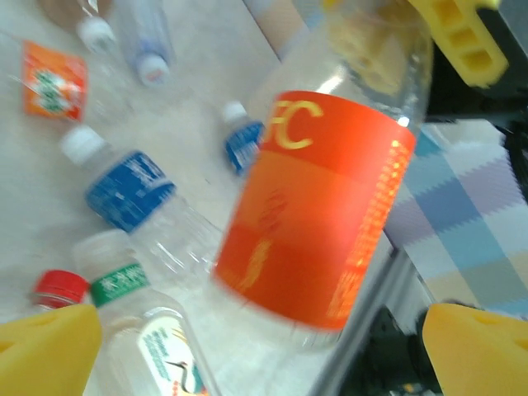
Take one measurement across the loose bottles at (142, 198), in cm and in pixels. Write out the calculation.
True span ≈ 5.7 cm
Edge pixels: (115, 226), (166, 175)
Apparent span = √((166 − 115)² + (226 − 175)²) = 72 px
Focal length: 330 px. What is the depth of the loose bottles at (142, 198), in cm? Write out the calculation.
Depth = focal length × true span / apparent span = 330 × 5.7 / 72 = 26.1 cm
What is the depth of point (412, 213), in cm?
67.4
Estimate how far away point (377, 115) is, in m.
0.11
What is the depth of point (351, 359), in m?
0.41
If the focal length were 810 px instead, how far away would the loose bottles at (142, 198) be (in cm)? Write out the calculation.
Depth = focal length × true span / apparent span = 810 × 5.7 / 72 = 64.1 cm
